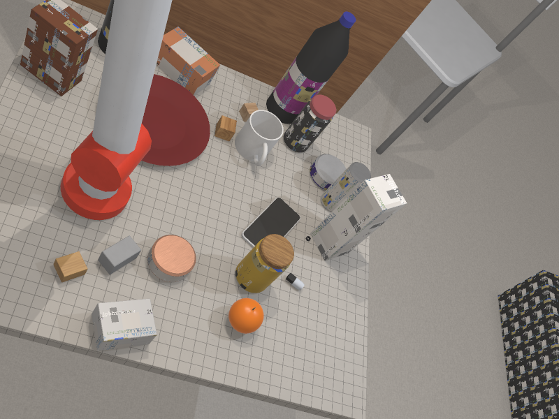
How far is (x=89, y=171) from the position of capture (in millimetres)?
1090

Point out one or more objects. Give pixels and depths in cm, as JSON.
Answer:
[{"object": "can", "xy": [344, 185], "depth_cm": 138.4}, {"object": "bottle", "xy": [311, 69], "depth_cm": 139.3}, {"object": "box", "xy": [186, 61], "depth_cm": 139.4}]

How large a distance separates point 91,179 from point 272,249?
0.342 metres

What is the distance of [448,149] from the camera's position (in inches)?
110.12

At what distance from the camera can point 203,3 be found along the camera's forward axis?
5.569 feet

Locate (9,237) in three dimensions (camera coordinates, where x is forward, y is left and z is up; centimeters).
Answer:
(110.1, 46.0, -4.8)

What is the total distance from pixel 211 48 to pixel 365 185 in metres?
0.794

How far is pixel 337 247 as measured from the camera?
1.339 meters

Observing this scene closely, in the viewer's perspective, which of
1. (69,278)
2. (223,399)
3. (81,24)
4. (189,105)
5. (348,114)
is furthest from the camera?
(348,114)

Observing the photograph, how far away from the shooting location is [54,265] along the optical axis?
1106mm

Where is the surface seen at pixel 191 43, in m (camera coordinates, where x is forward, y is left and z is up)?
(1.429, 0.194, 0.367)

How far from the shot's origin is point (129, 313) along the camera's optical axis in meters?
1.076

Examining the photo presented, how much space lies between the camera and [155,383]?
1.720 m

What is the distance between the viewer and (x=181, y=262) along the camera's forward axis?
46.61 inches

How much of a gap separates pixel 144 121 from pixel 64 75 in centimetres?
18.4

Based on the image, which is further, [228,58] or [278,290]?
[228,58]

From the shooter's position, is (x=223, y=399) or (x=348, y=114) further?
(x=348, y=114)

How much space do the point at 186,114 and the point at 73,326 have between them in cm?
53.9
